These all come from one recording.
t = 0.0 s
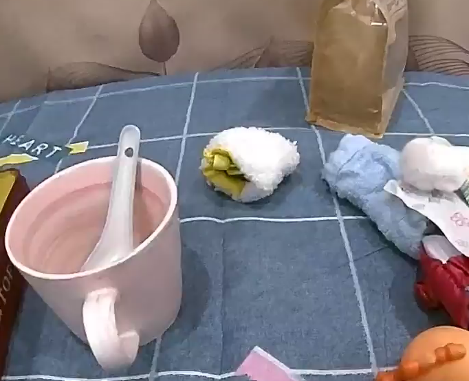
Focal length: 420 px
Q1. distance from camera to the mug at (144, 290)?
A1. 19.9 cm

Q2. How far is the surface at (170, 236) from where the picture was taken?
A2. 20.3 cm

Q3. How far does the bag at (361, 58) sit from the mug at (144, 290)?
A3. 27.4 cm

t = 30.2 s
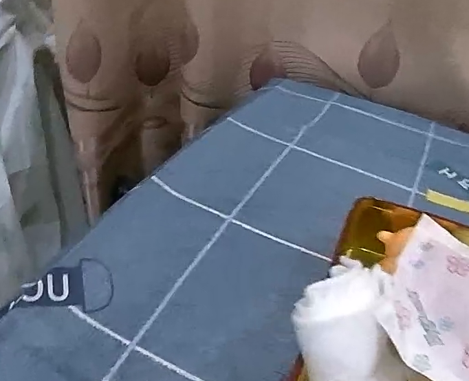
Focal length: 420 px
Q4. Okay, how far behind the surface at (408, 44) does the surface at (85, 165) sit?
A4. 18.6 cm

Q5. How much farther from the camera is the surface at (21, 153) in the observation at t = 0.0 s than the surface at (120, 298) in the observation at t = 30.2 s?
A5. 17.1 cm

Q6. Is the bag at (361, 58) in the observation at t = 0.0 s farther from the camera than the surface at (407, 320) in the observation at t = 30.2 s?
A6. yep

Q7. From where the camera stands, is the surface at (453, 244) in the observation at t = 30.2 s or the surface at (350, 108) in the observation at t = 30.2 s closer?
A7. the surface at (453, 244) in the observation at t = 30.2 s

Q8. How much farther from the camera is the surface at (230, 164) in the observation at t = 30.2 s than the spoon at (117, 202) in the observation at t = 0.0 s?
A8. 13.0 cm

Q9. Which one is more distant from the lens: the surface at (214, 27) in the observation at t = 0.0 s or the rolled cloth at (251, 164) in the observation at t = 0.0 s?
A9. the surface at (214, 27) in the observation at t = 0.0 s

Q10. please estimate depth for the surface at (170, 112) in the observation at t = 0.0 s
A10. 45.1 cm

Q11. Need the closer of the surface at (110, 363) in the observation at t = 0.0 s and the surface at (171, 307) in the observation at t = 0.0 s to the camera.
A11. the surface at (110, 363) in the observation at t = 0.0 s

